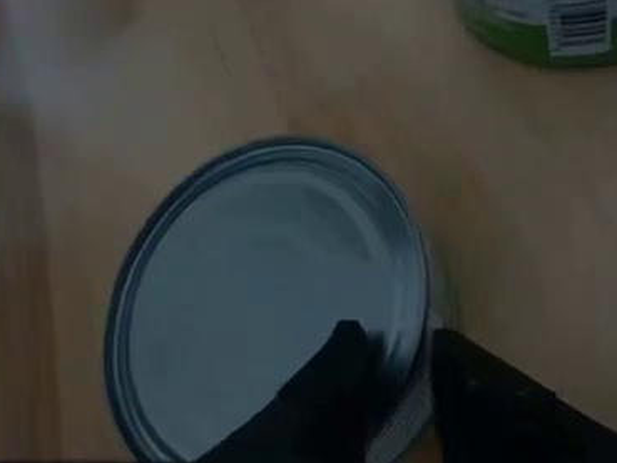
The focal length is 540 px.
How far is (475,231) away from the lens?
0.139 metres

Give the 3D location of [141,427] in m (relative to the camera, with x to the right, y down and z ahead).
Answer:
(-0.038, 0.045, 0.126)

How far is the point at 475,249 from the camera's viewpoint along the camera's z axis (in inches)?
5.39

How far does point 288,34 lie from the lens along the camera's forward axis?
0.197 m

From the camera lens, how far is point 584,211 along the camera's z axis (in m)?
0.127

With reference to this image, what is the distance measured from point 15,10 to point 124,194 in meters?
0.157

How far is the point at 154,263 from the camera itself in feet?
0.464

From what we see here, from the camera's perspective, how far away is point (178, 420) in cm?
12.3

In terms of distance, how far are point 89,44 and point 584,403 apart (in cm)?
24.5

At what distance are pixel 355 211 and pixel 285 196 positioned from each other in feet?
0.062

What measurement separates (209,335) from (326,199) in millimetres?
42

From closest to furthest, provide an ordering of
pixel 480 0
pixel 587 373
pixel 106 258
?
pixel 587 373, pixel 480 0, pixel 106 258

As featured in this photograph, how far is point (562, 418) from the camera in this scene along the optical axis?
0.065m

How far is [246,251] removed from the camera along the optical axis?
0.429ft

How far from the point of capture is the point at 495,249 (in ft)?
0.441

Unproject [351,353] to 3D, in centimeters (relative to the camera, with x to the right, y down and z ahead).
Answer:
(0.7, 2.1, 9.0)

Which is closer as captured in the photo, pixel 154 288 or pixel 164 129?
pixel 154 288

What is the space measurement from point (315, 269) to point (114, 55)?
0.555 ft

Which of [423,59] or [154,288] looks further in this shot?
[423,59]

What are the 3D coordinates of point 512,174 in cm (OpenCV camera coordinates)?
(5.4, -1.5, 13.9)

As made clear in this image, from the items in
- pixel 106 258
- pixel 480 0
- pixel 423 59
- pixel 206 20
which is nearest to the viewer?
pixel 480 0

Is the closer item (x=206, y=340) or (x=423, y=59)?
(x=206, y=340)

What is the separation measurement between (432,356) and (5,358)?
6.88 inches
